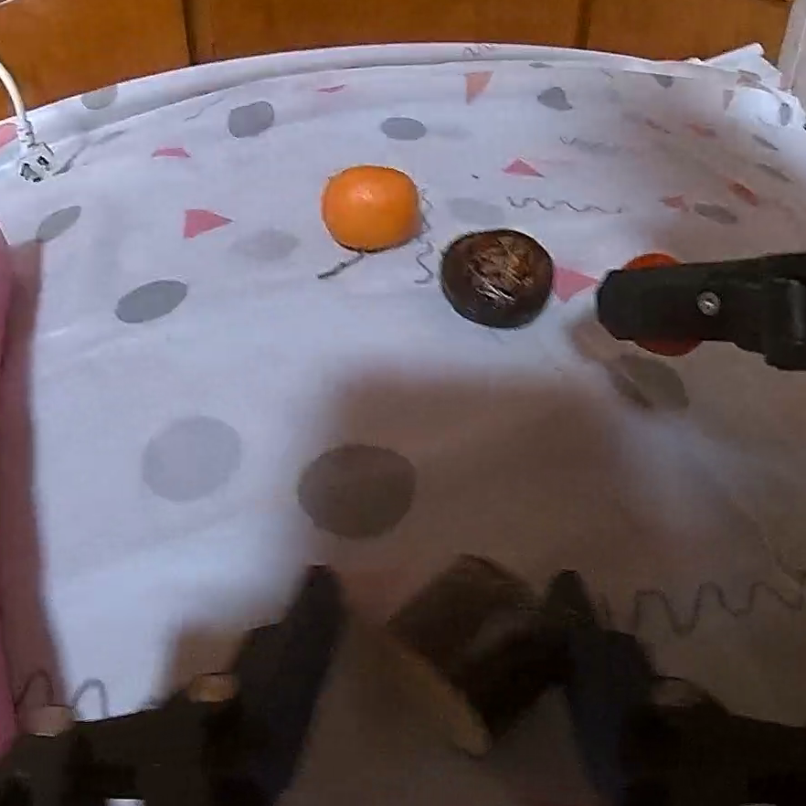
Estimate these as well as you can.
* **the dark round fruit at (493, 273) width, estimated:** 3.9 cm
